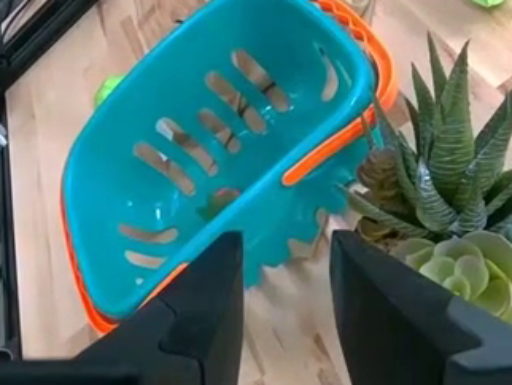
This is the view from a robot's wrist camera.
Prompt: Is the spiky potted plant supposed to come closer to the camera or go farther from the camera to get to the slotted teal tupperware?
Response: farther

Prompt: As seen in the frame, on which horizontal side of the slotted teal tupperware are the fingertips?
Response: right

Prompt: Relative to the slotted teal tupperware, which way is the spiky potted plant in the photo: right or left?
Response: right

